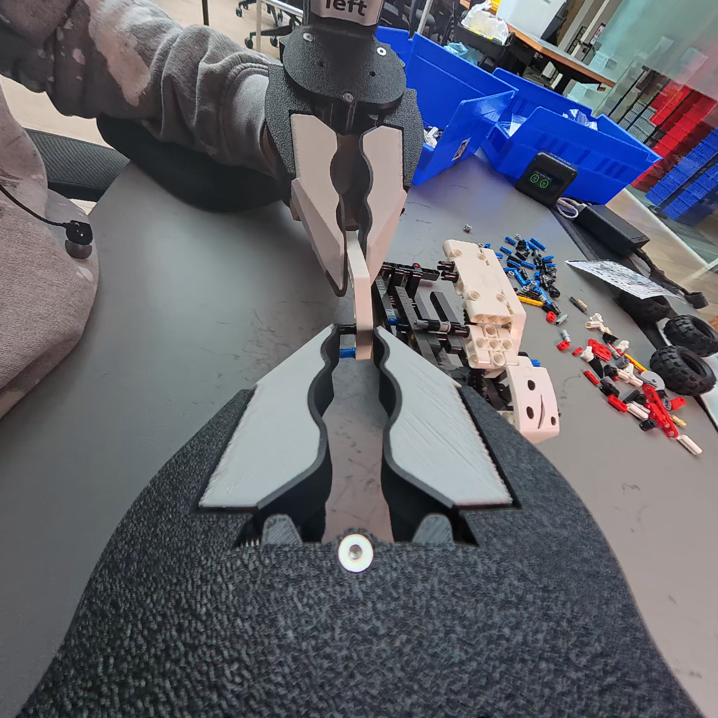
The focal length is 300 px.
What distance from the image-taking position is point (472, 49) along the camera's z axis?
7.399ft

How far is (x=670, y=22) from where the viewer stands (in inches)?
139.84

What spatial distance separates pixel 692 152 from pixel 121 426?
563.6 cm

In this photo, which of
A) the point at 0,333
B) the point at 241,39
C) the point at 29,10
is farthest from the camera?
the point at 241,39

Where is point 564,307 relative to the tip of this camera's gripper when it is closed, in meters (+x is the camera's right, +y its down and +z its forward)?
(0.241, -0.046, 0.201)

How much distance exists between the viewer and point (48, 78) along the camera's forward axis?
242 millimetres

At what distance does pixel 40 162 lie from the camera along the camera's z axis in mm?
172

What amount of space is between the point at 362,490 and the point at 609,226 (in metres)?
0.593

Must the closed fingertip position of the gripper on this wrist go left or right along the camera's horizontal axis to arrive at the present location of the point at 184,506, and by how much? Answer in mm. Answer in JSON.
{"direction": "left", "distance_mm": 36}

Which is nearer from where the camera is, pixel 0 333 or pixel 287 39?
pixel 0 333

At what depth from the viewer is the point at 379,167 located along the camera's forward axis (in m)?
0.171

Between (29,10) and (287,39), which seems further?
(29,10)

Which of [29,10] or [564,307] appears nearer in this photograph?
[29,10]

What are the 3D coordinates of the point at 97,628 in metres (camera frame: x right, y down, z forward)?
(-0.040, 0.041, 0.046)

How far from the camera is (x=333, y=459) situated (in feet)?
0.581

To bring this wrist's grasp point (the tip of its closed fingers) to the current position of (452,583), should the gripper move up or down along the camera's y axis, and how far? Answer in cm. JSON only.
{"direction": "down", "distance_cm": 5.0}

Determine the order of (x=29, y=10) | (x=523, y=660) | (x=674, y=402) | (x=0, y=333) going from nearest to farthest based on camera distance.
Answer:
1. (x=523, y=660)
2. (x=0, y=333)
3. (x=29, y=10)
4. (x=674, y=402)

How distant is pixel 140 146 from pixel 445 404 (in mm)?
345

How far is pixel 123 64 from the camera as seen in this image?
9.18 inches

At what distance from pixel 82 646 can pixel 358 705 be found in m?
0.041

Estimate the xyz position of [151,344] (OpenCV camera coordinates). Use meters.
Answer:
(-0.127, -0.009, 0.185)

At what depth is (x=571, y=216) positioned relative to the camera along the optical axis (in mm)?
535

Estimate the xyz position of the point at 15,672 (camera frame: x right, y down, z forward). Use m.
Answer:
(-0.119, 0.108, 0.104)

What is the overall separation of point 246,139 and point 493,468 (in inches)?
11.46

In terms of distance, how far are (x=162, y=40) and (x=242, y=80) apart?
67mm

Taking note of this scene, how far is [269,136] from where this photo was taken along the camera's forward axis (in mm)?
166

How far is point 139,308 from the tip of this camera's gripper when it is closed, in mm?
150
